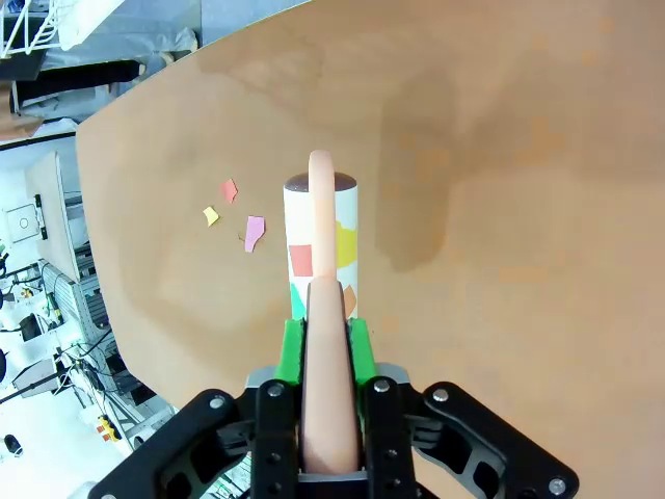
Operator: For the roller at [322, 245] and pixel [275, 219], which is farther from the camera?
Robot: pixel [275, 219]
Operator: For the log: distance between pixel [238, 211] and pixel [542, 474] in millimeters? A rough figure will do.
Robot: 373 mm
